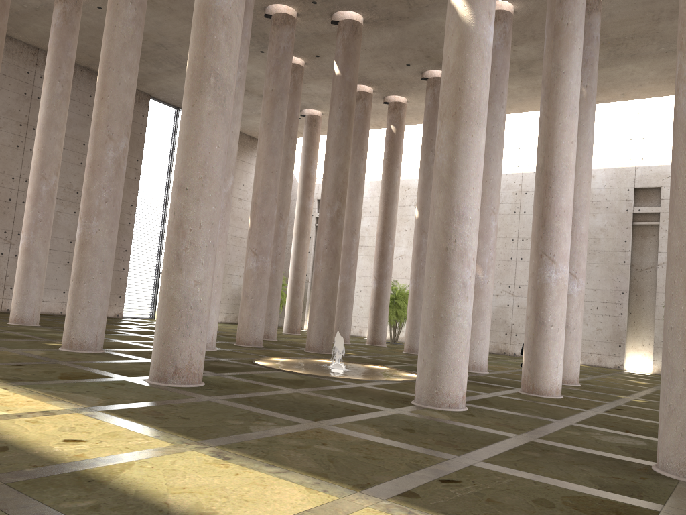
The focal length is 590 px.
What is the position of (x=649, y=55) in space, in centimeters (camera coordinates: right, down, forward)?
(1001, -657, 1940)

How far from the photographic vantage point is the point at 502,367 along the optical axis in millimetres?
19134

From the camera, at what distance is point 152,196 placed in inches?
1117

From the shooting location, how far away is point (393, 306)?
27233mm

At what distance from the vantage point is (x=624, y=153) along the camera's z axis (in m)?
24.5

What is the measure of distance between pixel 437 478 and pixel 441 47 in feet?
58.2

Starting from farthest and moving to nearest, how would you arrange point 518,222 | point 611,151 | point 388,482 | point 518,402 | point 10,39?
point 518,222 → point 611,151 → point 10,39 → point 518,402 → point 388,482

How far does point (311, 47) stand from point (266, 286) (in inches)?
356

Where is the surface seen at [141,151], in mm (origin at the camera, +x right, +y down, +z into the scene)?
(-9366, -4909, 27640)

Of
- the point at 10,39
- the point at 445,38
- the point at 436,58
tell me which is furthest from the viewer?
the point at 10,39

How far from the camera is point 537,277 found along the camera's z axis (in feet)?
40.3

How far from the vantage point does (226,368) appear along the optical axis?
38.3ft

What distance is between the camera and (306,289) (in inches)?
1308

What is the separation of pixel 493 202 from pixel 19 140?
18267 mm

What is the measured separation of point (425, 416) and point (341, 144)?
1136cm

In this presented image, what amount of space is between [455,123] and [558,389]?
6051 millimetres

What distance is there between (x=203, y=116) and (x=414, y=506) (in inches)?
269

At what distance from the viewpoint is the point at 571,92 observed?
12.5m

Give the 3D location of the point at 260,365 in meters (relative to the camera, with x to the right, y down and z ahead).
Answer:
(-1.74, 2.30, 12.63)

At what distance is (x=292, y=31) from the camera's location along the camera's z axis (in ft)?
60.9

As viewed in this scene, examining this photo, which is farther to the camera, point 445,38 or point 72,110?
point 72,110

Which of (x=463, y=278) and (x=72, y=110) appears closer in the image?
(x=463, y=278)

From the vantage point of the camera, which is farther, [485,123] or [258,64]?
[258,64]
